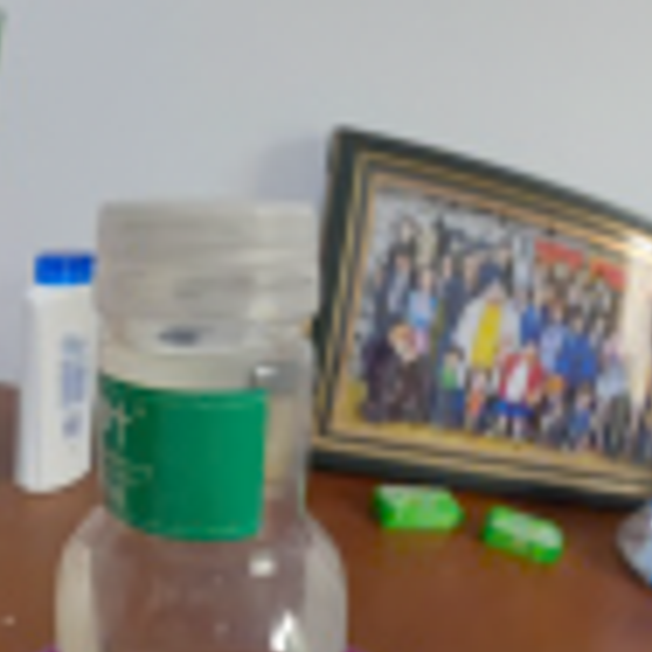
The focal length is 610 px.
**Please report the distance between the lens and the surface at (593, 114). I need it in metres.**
0.662 m

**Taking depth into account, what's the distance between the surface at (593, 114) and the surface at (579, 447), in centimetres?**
39.8 cm

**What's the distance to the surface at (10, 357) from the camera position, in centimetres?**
64.3 cm

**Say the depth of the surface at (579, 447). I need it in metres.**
0.663 m

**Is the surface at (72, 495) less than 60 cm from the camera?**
Yes

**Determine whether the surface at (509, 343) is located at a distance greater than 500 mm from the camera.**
Yes

